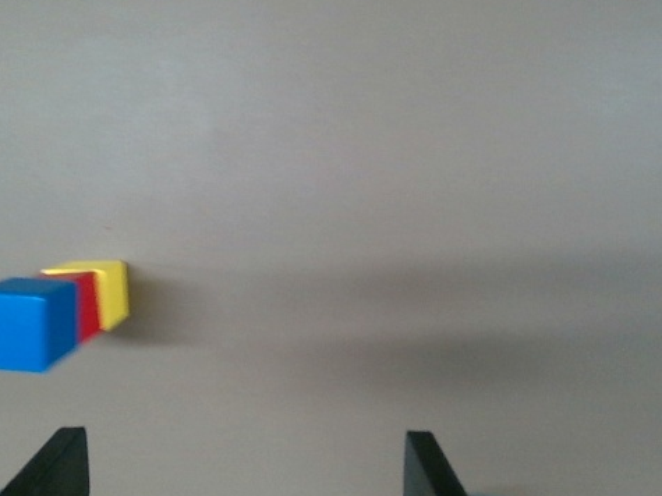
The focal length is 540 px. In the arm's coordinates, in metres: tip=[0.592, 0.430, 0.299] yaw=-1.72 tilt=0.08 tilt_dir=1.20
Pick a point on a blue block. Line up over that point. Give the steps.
Blue block: pixel (22, 319)
Spot straight below the gripper: (299, 284)
Offset right in the picture ≈ -0.159 m
Offset up in the picture ≈ 0.003 m
Picture right, in the arm's axes = (cos(yaw), sin(yaw)) = (cos(-1.72), sin(-1.72)) = (-0.149, -0.989)
Picture up, in the arm's axes = (-sin(yaw), cos(yaw)) = (0.989, -0.149)
Move = offset right × picture right + offset up × picture up = -0.159 × (-0.149, -0.989) + 0.003 × (0.989, -0.149) = (0.027, 0.157) m
New position = tip + move = (0.592, 0.430) + (0.027, 0.157) = (0.619, 0.587) m
Length of the move = √(0.027² + 0.157²) = 0.159 m
Lined up to begin with (within 0.02 m)? 0.159 ≥ 0.02, so no
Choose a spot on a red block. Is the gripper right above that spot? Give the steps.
Red block: pixel (87, 301)
Spot straight below the gripper: (299, 284)
Offset right in the picture ≈ -0.148 m
Offset up in the picture ≈ 0.002 m
Picture right, in the arm's axes = (cos(yaw), sin(yaw)) = (cos(-1.72), sin(-1.72)) = (-0.149, -0.989)
Picture up, in the arm's axes = (-sin(yaw), cos(yaw)) = (0.989, -0.149)
Move = offset right × picture right + offset up × picture up = -0.148 × (-0.149, -0.989) + 0.002 × (0.989, -0.149) = (0.024, 0.146) m
New position = tip + move = (0.592, 0.430) + (0.024, 0.146) = (0.616, 0.576) m
Length of the move = √(0.024² + 0.146²) = 0.148 m
Lined up (within 0.02 m)? 0.148 ≥ 0.02, so no
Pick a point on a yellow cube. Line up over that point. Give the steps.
Yellow cube: pixel (112, 289)
Spot straight below the gripper: (299, 284)
Offset right in the picture ≈ -0.149 m
Offset up in the picture ≈ 0.003 m
Picture right, in the arm's axes = (cos(yaw), sin(yaw)) = (cos(-1.72), sin(-1.72)) = (-0.149, -0.989)
Picture up, in the arm's axes = (-sin(yaw), cos(yaw)) = (0.989, -0.149)
Move = offset right × picture right + offset up × picture up = -0.149 × (-0.149, -0.989) + 0.003 × (0.989, -0.149) = (0.025, 0.147) m
New position = tip + move = (0.592, 0.430) + (0.025, 0.147) = (0.617, 0.577) m
Length of the move = √(0.025² + 0.147²) = 0.149 m
Lined up to begin with (within 0.02 m)? 0.149 ≥ 0.02, so no
